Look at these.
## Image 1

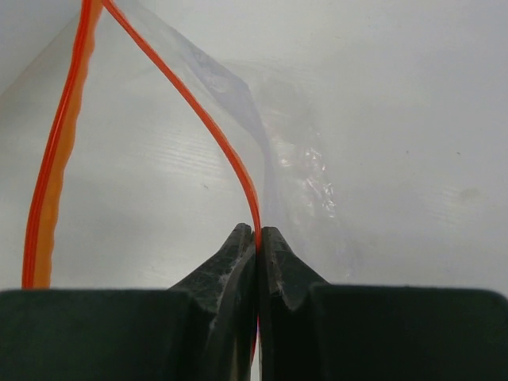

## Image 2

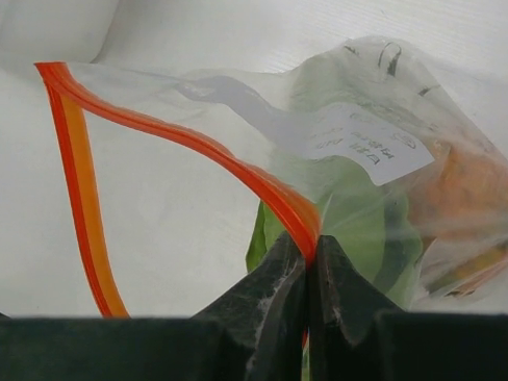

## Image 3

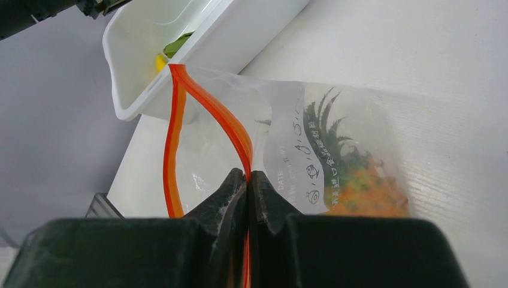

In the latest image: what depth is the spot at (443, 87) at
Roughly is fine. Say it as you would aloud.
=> three hundred fifteen millimetres
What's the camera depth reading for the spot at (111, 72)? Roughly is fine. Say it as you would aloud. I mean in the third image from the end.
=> three hundred seventy-seven millimetres
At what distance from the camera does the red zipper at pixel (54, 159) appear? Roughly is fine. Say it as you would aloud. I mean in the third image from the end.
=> three hundred eighty millimetres
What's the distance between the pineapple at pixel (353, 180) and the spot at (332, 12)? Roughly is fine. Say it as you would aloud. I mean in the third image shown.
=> two hundred eighty-eight millimetres
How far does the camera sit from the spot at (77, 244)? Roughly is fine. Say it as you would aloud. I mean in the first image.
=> three hundred seventy-five millimetres
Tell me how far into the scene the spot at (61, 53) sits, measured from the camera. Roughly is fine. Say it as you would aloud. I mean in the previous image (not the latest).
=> four hundred eleven millimetres
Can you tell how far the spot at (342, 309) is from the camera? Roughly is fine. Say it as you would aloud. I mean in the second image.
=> eighty-three millimetres
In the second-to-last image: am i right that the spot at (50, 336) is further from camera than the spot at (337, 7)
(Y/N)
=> N
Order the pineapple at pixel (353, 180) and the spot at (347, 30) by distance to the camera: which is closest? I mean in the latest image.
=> the pineapple at pixel (353, 180)
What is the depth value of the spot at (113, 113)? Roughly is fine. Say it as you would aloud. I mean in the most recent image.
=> six hundred seventy-four millimetres
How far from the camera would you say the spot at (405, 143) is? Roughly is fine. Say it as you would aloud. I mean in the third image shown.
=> three hundred twenty-three millimetres
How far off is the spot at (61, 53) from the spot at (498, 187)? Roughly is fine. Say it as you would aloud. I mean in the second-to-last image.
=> three hundred seventy-seven millimetres
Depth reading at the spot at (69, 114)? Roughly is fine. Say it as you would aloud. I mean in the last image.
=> six hundred eleven millimetres
